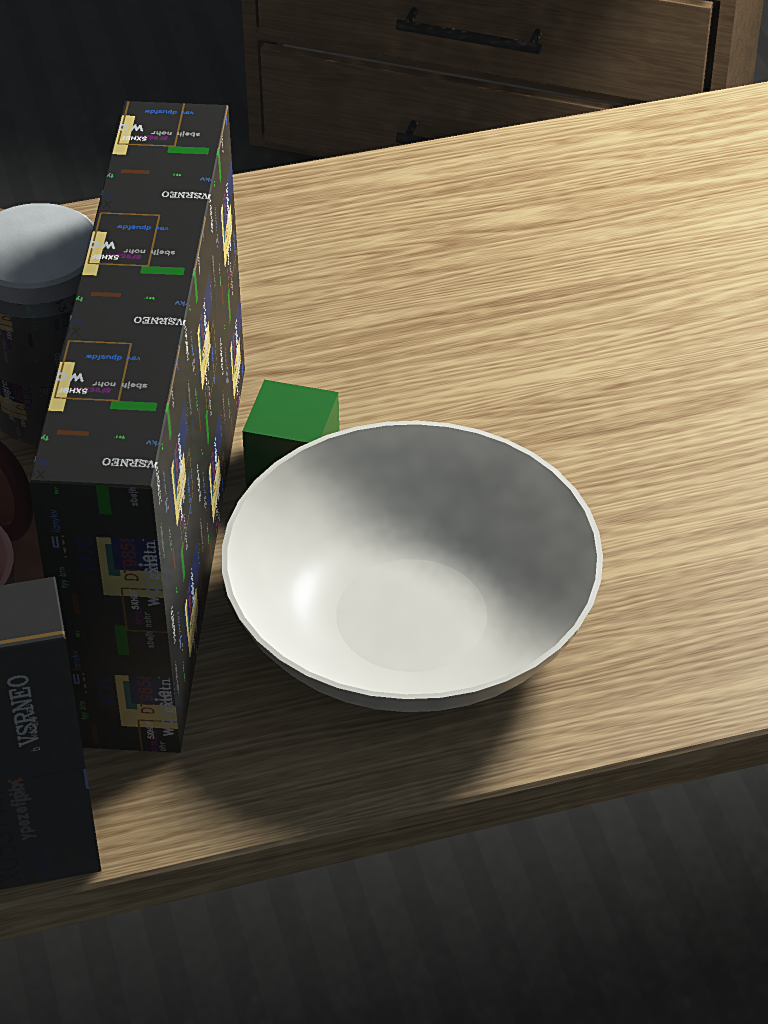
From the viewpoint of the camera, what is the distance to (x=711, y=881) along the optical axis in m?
1.938

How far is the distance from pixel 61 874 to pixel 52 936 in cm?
81.3

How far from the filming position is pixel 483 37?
7.855ft

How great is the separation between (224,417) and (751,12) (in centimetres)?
138.2

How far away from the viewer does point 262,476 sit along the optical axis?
1238mm

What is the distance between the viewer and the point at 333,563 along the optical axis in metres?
1.256

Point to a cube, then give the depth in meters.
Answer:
[285,423], 1.279 meters

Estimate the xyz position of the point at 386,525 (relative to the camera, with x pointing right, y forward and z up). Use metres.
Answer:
(0.001, 1.271, -0.007)

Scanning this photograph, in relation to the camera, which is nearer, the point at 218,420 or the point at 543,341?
the point at 218,420

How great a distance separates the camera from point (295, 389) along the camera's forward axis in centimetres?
129.8

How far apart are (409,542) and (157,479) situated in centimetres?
24.7

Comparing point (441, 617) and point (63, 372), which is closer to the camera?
point (63, 372)

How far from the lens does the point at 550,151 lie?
152.0 centimetres

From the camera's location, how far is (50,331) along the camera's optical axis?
1261mm

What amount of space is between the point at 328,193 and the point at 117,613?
1.552 ft

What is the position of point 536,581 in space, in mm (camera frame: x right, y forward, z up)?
(81, 1236, -37)

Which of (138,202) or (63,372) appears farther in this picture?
(138,202)

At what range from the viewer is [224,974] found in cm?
187.7
